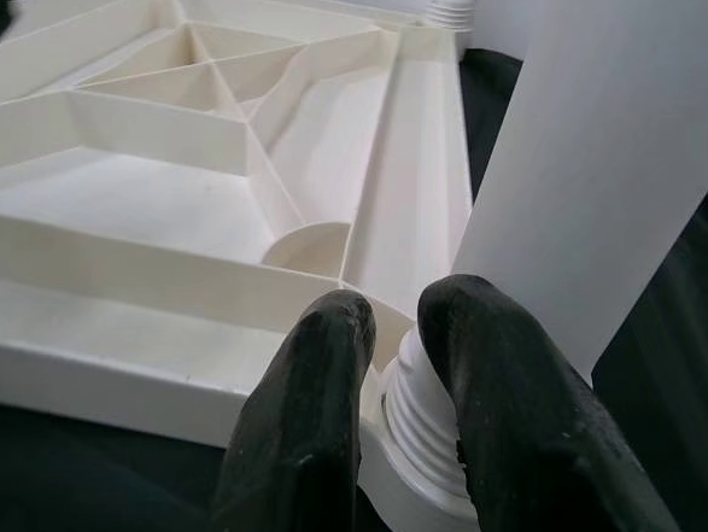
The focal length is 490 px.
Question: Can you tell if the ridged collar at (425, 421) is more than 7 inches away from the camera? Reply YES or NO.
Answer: NO.

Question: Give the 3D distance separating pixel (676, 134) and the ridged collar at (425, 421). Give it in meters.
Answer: Around 0.070 meters.

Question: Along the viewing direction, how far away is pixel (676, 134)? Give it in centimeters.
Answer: Roughly 6.9 centimeters from the viewpoint.

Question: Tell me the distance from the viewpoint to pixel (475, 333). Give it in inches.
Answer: Around 3.0 inches.

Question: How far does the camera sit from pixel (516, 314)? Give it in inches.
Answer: About 3.0 inches.

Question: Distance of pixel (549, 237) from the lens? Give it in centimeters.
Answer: Depth: 8.2 centimeters.

